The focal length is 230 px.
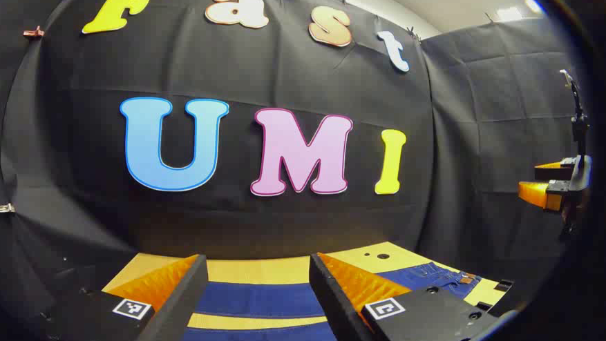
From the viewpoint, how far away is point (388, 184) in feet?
2.994

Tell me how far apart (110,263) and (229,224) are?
524 millimetres

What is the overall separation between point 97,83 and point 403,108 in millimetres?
1232

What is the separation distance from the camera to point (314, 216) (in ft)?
2.603

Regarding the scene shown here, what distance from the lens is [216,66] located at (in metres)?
0.576

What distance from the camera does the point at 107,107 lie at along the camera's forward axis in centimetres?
44.4

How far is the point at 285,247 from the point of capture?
30.85 inches

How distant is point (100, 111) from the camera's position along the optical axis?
1.430ft

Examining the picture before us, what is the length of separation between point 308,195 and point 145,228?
0.579 meters

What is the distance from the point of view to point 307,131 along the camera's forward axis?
727 millimetres

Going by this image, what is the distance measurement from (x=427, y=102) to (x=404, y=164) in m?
0.434

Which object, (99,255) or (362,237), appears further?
(362,237)

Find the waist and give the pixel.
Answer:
[441, 279]

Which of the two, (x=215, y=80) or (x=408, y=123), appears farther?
(x=408, y=123)

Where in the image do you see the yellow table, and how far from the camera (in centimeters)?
(261,270), 69.2 centimeters

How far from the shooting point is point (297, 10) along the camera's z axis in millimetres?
676

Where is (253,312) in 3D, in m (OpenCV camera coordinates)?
(-0.101, 0.416, 0.447)

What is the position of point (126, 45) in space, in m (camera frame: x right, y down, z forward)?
(-0.556, -0.465, 0.433)
